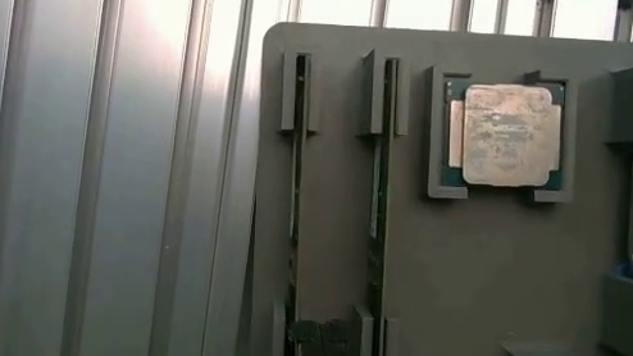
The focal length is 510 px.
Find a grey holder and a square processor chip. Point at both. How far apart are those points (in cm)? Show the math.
Grey holder: at (455, 275), depth ≈ 22.7 cm
Square processor chip: at (506, 135), depth ≈ 21.5 cm
Difference in the image plane ≈ 6.5 cm
Depth difference = 22.7 - 21.5 = 1.2 cm
Distance = √(difference in the image plane² + depth difference²) = √(6.5² + 1.2²) = 6.6 cm
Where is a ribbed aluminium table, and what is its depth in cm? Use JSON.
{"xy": [71, 173], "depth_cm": 22.7}
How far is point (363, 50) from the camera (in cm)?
22.6
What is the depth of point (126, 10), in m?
0.227
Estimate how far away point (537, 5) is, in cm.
23.9
